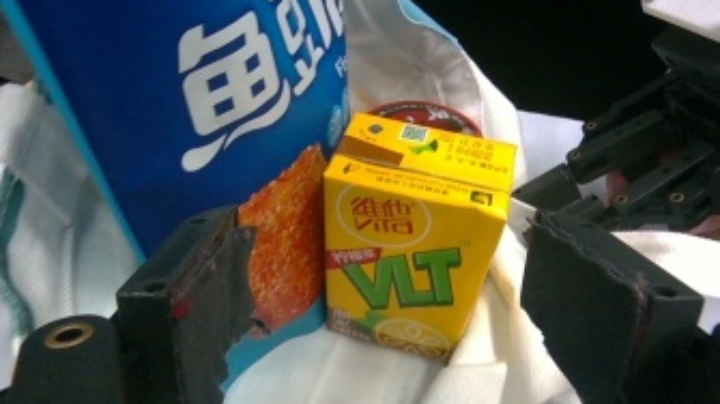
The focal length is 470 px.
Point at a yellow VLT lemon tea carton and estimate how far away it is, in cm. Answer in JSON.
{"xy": [415, 179], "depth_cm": 15.8}
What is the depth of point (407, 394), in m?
0.219
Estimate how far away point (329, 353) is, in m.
0.233
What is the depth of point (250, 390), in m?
0.220
